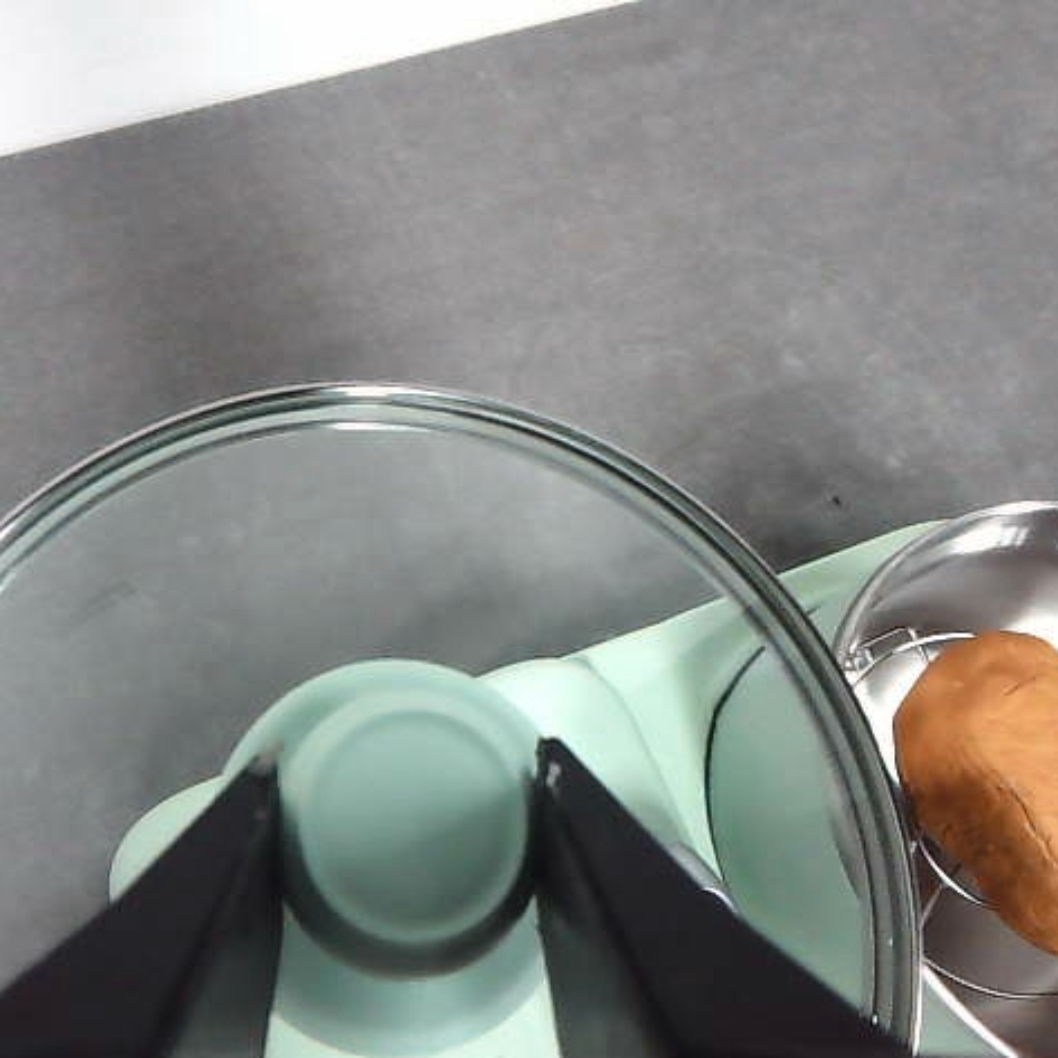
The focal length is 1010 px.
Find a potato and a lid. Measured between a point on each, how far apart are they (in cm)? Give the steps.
Potato: at (1000, 728), depth: about 27.1 cm
Lid: at (269, 542), depth: about 38.6 cm
Offset across the image: about 21.5 cm
Depth offset = 38.6 - 27.1 = 11.5 cm
Total distance = sqrt(offset across the image^2 + depth offset^2) = sqrt(21.5^2 + 11.5^2) = 24.4 cm
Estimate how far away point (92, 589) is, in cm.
35.9
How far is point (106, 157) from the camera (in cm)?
47.6
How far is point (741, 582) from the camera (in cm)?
16.6
